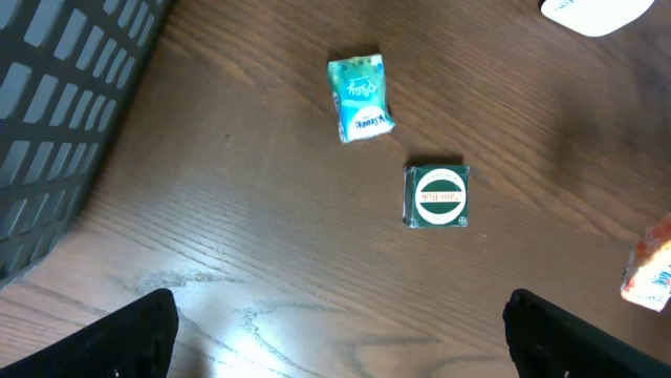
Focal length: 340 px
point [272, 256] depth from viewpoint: 34.4 cm
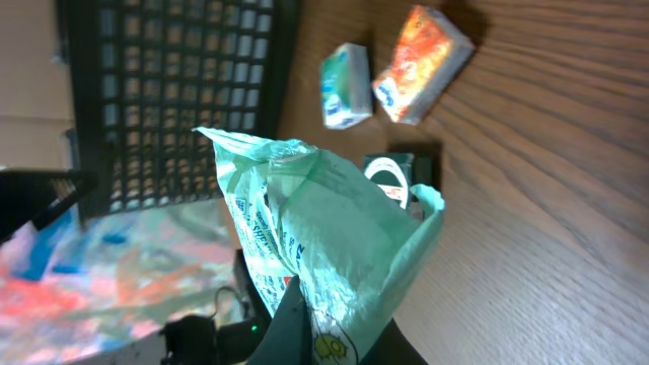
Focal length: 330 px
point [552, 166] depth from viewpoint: 18.7 cm
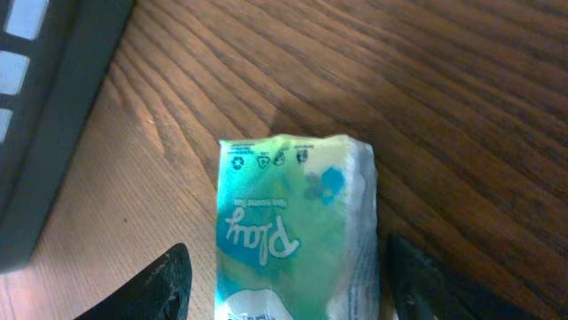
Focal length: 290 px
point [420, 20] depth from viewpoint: 10.0 cm
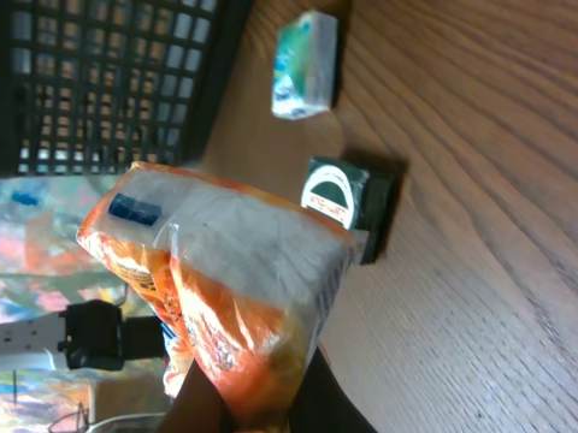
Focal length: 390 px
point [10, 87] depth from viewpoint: 38.1 cm
